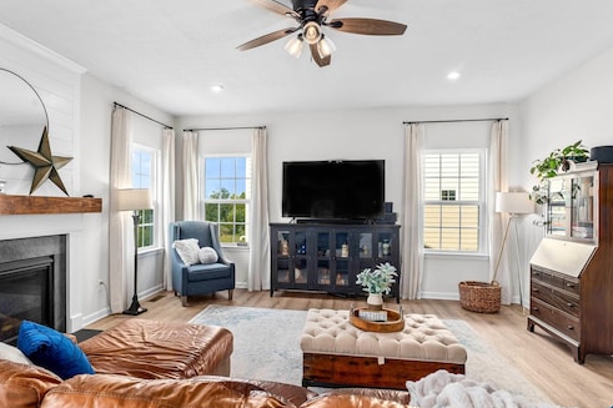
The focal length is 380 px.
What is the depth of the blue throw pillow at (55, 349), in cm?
148.9
